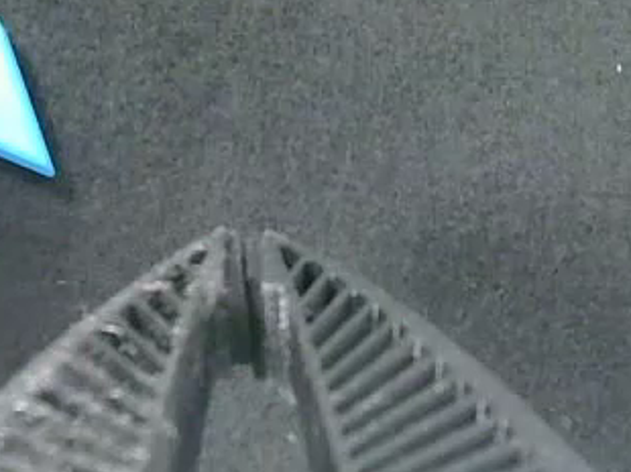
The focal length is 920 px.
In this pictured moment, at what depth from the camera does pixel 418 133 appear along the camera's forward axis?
18.9 centimetres

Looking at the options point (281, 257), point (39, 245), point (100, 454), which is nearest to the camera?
point (100, 454)

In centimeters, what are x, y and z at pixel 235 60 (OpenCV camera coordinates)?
(-1.7, -3.7, 19.0)

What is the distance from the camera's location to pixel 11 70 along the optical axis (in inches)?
7.06

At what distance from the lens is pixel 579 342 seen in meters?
0.182

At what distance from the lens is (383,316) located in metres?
0.113

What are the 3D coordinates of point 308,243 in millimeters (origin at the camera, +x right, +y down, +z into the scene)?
(-1, 1, 183)

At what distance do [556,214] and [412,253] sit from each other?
31mm

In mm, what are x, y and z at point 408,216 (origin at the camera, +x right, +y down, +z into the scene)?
(19, -4, 185)

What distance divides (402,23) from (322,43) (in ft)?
0.059

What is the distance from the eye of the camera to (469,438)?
3.72 inches

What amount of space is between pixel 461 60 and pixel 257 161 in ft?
0.160

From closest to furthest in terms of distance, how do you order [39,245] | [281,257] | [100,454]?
[100,454] < [281,257] < [39,245]

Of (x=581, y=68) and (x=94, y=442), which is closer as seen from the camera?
(x=94, y=442)

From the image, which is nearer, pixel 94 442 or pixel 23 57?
pixel 94 442

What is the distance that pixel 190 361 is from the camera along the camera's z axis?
109mm

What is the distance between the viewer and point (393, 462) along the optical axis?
0.307ft

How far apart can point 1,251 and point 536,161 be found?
4.24 inches

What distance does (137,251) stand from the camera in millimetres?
180

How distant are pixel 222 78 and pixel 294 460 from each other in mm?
76

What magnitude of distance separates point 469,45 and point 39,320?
4.06 inches

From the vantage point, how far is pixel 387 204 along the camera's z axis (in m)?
0.185

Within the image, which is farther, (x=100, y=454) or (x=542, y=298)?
(x=542, y=298)
